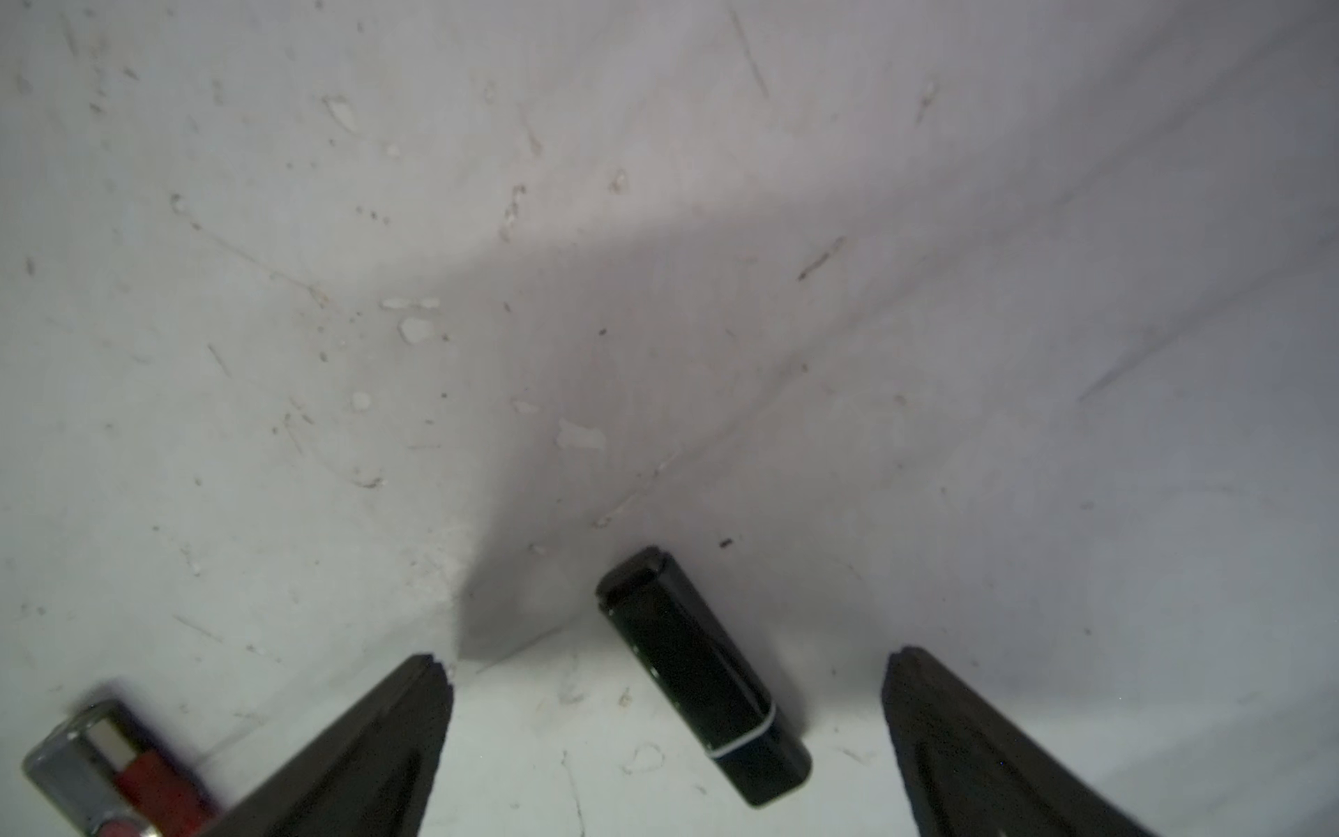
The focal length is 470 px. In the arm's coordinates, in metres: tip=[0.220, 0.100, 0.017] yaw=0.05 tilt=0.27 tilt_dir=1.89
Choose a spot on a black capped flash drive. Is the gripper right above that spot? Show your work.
Black capped flash drive: at (703, 674)
Where the gripper would land: (664, 678)
Error right in the image ≈ 0.008 m
Error up in the image ≈ 0.003 m
Image right, in the arm's axes = (cos(yaw), sin(yaw)) = (cos(0.05), sin(0.05)) = (0.999, 0.050)
Image up, in the arm's axes = (-sin(yaw), cos(yaw)) = (-0.050, 0.999)
Move = error right × image right + error up × image up = 0.008 × (0.999, 0.050) + 0.003 × (-0.050, 0.999) = (0.008, 0.003) m
New position = tip + move = (0.220, 0.100) + (0.008, 0.003) = (0.228, 0.103) m
Length of the move = √(0.008² + 0.003²) = 0.009 m
Lined up (within 0.02 m)? 0.009 < 0.02, so yes
